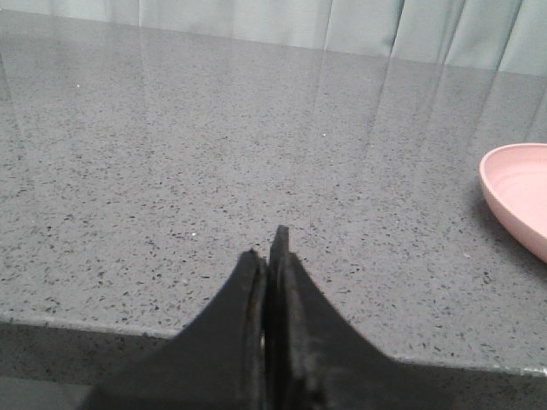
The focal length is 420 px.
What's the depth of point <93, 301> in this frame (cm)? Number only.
18.8
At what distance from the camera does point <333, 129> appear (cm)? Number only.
39.8
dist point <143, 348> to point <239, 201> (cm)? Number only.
11.4
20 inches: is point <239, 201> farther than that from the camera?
no
